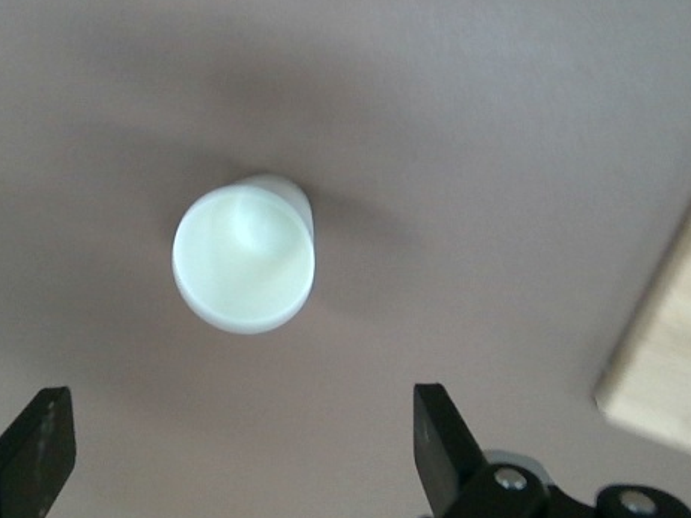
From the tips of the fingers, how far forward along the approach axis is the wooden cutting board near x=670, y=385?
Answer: 6.6 in
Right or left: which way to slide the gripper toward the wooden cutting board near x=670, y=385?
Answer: right
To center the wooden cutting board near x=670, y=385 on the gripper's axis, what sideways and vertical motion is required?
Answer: 9.7 in to the right, 3.2 in down
